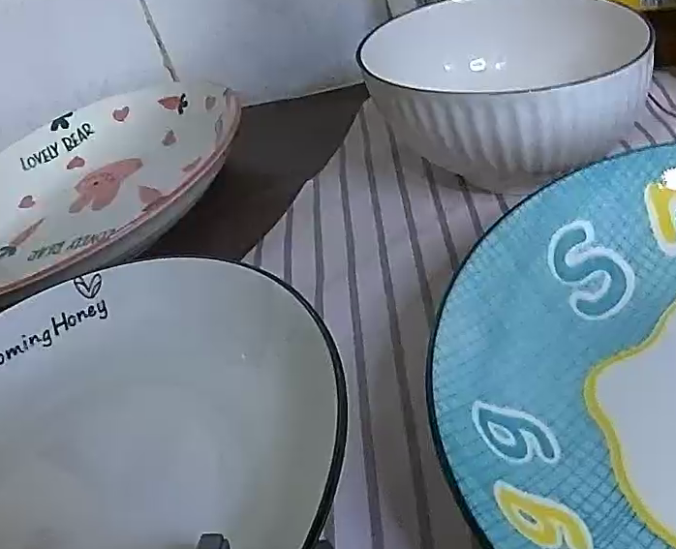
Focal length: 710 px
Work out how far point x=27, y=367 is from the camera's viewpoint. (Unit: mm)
238 millimeters
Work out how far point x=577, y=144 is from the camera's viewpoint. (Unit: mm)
242 millimeters
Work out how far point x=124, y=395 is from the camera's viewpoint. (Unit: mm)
218 millimeters
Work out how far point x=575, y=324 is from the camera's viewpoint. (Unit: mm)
207 millimeters
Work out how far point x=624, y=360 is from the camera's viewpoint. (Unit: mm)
199 millimeters
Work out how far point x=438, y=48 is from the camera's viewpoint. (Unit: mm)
311 millimeters
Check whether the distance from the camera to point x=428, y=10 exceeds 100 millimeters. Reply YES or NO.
YES
